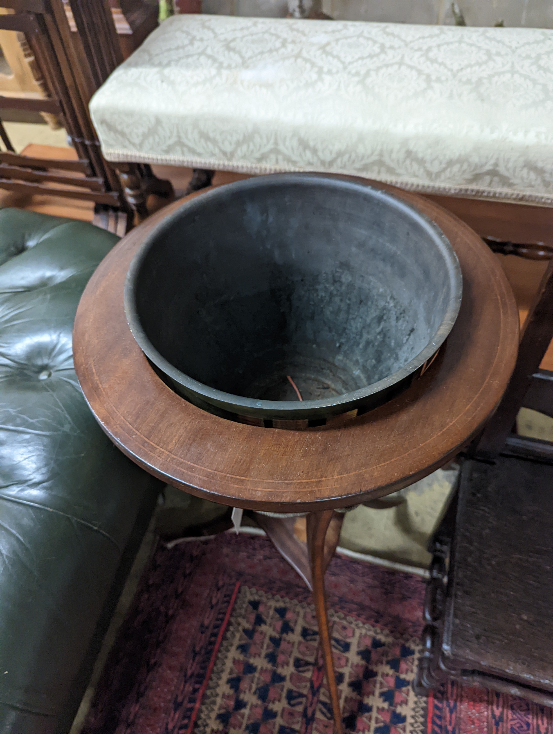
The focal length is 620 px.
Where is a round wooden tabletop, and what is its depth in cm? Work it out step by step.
Location: (301, 451)
Edge pixels: (95, 415), (507, 382)
Size in pixels = √((507 − 95)² + (415 − 382)²) = 413 px
True size ≈ 30.6 cm
Distance = focal length × true size ÷ size in pixels = 620 × 30.6 ÷ 413 = 45.9 cm
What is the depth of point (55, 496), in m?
0.571
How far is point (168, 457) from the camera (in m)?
0.440
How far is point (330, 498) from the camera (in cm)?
42.0
